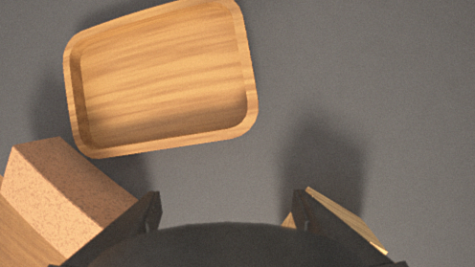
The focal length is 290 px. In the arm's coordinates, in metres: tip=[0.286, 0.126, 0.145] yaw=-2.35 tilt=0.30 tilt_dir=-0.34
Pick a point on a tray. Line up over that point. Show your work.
Tray: pixel (161, 78)
Spot straight below the gripper: (245, 152)
Gap right in the image: about -0.061 m
Gap up in the image: about 0.055 m
Image right, in the arm's axes = (cos(yaw), sin(yaw)) = (cos(-2.35), sin(-2.35)) = (-0.703, -0.711)
Image up, in the arm's axes = (-sin(yaw), cos(yaw)) = (0.711, -0.703)
Move = gap right * image right + gap up * image up = -0.061 * (-0.703, -0.711) + 0.055 * (0.711, -0.703) = (0.082, 0.005) m
New position = tip + move = (0.286, 0.126) + (0.082, 0.005) = (0.368, 0.131) m
Distance to move = sqrt(0.082^2 + 0.005^2) = 0.082 m
Lined up to begin with (within 0.02 m)? 0.082 >= 0.02, so no
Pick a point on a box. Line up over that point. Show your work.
Box: pixel (61, 193)
Spot straight below the gripper: (245, 152)
Gap right in the image: about -0.116 m
Gap up in the image: about -0.020 m
Image right, in the arm's axes = (cos(yaw), sin(yaw)) = (cos(-2.35), sin(-2.35)) = (-0.703, -0.711)
Image up, in the arm's axes = (-sin(yaw), cos(yaw)) = (0.711, -0.703)
Move = gap right * image right + gap up * image up = -0.116 * (-0.703, -0.711) + (-0.020) * (0.711, -0.703) = (0.067, 0.097) m
New position = tip + move = (0.286, 0.126) + (0.067, 0.097) = (0.353, 0.223) m
Distance to move = sqrt(0.067^2 + 0.097^2) = 0.118 m
Lined up to begin with (within 0.02 m)? 0.118 >= 0.02, so no
